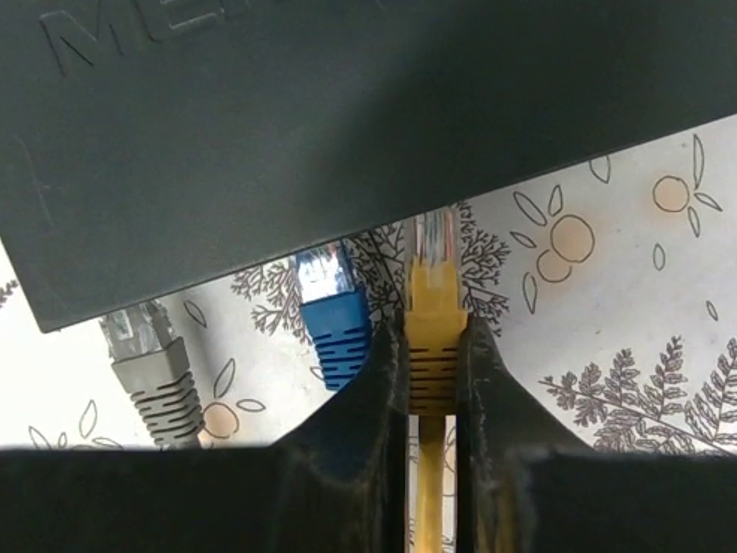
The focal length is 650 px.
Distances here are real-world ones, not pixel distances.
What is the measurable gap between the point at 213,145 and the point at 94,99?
0.077 feet

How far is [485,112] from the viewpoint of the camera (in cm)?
11.5

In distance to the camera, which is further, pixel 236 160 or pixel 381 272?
pixel 381 272

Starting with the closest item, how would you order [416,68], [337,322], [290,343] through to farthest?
[416,68] → [337,322] → [290,343]

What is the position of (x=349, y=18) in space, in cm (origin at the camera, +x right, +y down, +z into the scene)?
(-0.3, -4.6, 11.5)

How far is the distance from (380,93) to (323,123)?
0.012m

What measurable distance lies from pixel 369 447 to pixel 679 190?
0.326 feet

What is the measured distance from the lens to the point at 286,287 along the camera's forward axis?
0.155 metres

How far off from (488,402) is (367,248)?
65 mm

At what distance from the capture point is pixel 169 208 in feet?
0.417

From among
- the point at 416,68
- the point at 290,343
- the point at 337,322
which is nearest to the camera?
the point at 416,68

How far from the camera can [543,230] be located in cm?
14.4

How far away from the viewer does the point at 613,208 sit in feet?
0.462

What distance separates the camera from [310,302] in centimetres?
13.7

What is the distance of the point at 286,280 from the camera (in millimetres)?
155

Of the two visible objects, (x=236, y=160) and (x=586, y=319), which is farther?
(x=586, y=319)

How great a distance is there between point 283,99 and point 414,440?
0.075 meters

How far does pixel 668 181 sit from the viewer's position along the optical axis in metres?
0.138

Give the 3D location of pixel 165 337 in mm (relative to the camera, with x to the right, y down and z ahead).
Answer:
(-44, 13, 149)

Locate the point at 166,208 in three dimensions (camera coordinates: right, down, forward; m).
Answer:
(-0.038, -0.013, 0.127)

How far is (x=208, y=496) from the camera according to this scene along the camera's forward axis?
0.116ft

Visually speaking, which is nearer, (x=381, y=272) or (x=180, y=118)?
(x=180, y=118)

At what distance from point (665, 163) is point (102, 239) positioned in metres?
0.119
